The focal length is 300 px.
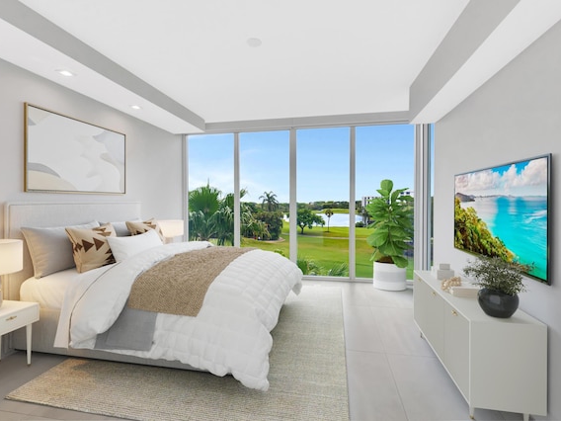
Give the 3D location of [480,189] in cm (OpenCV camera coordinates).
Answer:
(161, -17, 234)

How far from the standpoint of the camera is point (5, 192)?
2513mm

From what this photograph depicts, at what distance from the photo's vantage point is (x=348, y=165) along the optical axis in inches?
188

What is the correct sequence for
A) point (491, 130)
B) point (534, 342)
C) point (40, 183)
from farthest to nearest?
point (40, 183), point (491, 130), point (534, 342)

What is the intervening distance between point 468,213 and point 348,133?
8.55 ft

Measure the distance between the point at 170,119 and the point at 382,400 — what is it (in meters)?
4.00

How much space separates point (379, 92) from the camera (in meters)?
3.56

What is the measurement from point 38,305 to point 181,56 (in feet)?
7.92

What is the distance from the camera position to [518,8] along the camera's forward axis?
4.86 ft

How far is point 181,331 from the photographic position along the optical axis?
2.02 meters

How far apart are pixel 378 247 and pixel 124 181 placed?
3619 mm

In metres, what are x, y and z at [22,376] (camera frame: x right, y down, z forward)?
(-1.89, 1.21, 2.19)

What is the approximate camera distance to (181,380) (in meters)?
2.10

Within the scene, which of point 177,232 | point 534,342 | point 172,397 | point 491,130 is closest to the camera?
point 534,342

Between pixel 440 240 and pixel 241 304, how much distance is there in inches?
97.5

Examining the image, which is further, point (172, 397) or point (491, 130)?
point (491, 130)

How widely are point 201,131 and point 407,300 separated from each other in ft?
13.3

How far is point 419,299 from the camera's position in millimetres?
2728

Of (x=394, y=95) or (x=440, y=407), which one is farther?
(x=394, y=95)

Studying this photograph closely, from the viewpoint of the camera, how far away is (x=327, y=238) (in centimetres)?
491

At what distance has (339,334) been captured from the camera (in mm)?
2831

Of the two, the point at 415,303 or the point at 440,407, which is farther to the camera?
the point at 415,303

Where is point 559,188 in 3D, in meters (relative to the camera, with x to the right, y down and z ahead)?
(1.51, -0.12, 1.57)
